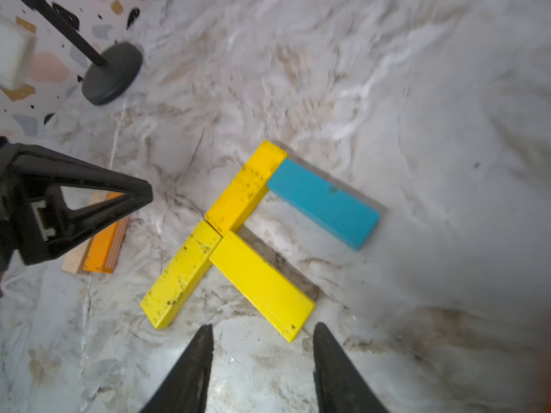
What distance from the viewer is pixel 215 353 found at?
0.182 m

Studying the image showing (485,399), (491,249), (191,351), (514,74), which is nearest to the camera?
(191,351)

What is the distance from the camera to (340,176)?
7.90 inches

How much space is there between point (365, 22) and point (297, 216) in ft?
0.696

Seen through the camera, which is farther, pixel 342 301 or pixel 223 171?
pixel 223 171

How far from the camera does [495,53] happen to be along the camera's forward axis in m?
0.198

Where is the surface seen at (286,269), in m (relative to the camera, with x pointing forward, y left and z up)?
(0.188, -0.008, -0.047)

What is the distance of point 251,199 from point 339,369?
0.147 meters

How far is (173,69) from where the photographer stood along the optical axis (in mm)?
331

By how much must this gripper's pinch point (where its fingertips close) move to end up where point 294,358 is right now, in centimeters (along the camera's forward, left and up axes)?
(7.0, -1.7, -5.0)

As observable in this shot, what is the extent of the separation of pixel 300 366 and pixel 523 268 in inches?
5.88

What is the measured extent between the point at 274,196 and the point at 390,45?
17.9 cm

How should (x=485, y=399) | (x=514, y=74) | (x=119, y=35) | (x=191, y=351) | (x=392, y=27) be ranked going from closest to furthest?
1. (x=191, y=351)
2. (x=485, y=399)
3. (x=514, y=74)
4. (x=392, y=27)
5. (x=119, y=35)

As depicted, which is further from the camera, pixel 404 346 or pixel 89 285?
pixel 89 285

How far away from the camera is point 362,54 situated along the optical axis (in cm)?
23.8

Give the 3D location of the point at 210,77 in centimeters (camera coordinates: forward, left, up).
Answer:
(29.8, 8.5, 15.8)

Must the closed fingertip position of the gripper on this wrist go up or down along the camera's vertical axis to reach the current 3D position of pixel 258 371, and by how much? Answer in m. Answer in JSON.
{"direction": "down", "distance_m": 0.062}

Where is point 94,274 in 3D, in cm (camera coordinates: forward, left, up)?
(24.6, 20.0, -7.0)

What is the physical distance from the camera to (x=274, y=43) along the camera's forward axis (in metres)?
0.283

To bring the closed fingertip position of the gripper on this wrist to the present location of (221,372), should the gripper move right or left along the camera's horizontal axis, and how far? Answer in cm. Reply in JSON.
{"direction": "left", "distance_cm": 3.7}

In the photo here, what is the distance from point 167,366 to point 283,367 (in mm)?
101

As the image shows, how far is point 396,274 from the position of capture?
0.165 m

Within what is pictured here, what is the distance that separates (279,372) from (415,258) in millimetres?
121

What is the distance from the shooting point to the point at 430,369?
14.4 cm

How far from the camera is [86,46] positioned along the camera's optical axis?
331 millimetres

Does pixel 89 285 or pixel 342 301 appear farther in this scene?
pixel 89 285

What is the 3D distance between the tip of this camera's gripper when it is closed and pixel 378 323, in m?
0.099
